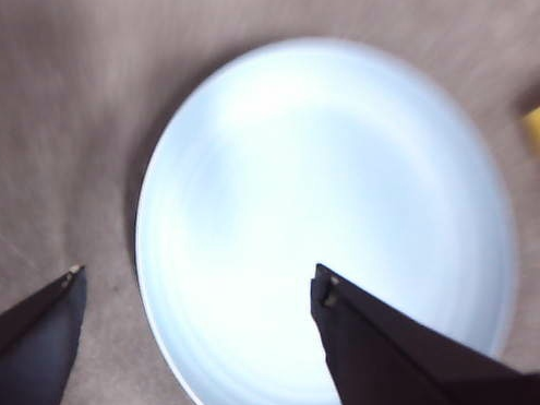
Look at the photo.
<question>To get my fingers lined up with the plate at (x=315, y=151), which way and how far do I move sideways (centimeters)? Use signs: + is right.</question>
<answer>+6.6</answer>
<question>How far is the plate beyond where the jaws currently end, along the gripper axis (centimeters)?</question>
<answer>15.2</answer>
